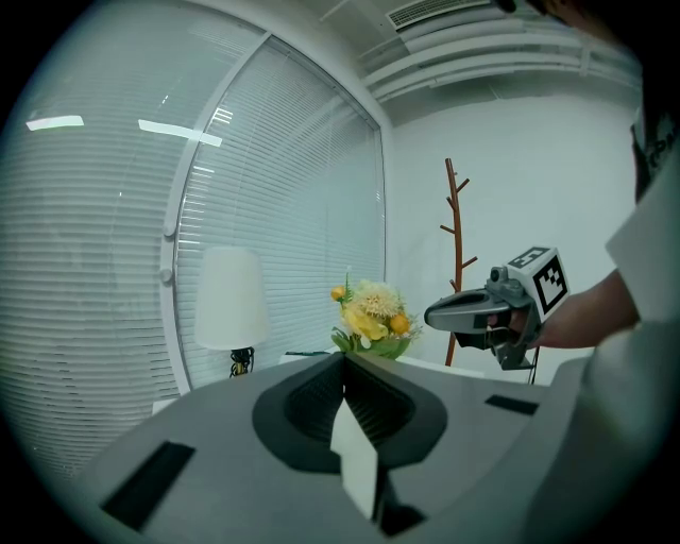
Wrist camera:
excess range of the spot at (x=197, y=215) relative to the spot at (x=205, y=251) = 95 millimeters
distance from camera to the spot at (x=391, y=143) = 1141 millimeters
depth of the spot at (x=287, y=284) = 524 millimeters
depth at the spot at (x=389, y=135) = 1122 millimeters
farther from camera (the spot at (x=249, y=256) vs the spot at (x=249, y=222)) = The spot at (x=249, y=222)
d(the spot at (x=197, y=215), the spot at (x=205, y=251)) = 203 millimeters
